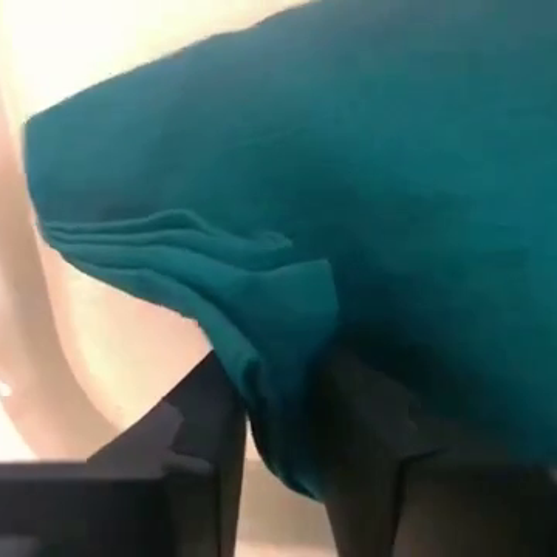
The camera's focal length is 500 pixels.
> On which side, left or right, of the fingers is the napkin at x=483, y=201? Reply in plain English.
For alignment with the napkin at x=483, y=201, the direction of travel is right.
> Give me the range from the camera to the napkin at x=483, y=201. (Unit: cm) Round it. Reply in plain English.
The napkin at x=483, y=201 lies at roughly 9 centimeters from the camera.
